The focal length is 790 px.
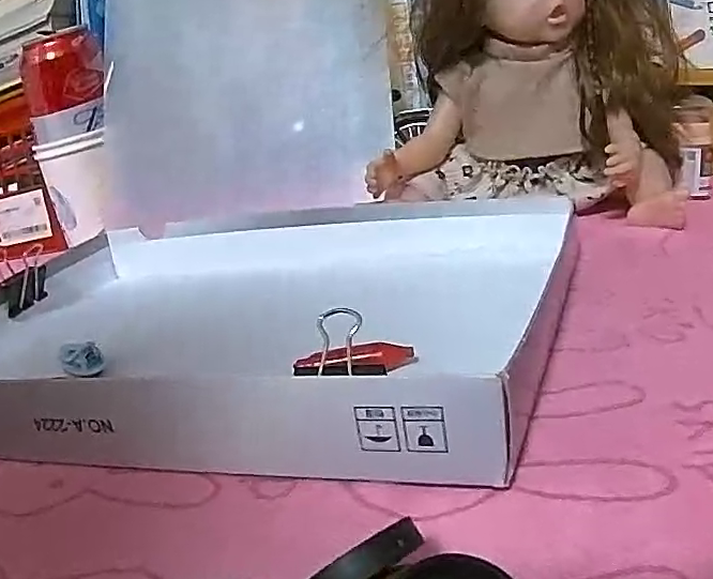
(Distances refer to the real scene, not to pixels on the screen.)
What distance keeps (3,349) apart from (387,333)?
21.7 centimetres

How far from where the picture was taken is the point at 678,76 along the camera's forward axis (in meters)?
0.516

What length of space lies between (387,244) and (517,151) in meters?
0.139

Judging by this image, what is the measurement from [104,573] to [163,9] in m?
0.506

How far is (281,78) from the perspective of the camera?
590mm

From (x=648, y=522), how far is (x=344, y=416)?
91mm

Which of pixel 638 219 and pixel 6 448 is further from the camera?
pixel 638 219

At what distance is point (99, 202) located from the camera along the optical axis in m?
0.607

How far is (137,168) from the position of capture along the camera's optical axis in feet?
1.955

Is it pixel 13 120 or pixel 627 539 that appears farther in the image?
pixel 13 120

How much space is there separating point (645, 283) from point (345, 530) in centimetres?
23.1

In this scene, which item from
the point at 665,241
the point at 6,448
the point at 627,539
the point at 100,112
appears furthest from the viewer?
the point at 100,112

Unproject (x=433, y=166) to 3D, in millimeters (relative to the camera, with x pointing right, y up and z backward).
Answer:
(52, 87, -555)

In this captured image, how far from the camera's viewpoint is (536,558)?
19.3 centimetres

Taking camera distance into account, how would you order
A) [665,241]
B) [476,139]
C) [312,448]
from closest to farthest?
[312,448] < [665,241] < [476,139]

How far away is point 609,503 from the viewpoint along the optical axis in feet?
0.687

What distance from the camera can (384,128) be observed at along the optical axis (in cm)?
57.1

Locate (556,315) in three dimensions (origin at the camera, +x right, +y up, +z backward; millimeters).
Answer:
(80, -10, -315)

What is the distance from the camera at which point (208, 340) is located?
1.223 feet

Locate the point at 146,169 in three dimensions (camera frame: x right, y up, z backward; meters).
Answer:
(-0.161, 0.095, -0.595)

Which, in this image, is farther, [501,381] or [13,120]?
[13,120]

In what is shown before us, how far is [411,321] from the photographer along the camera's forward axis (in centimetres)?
35.3

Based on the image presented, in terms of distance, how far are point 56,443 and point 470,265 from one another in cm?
22.9
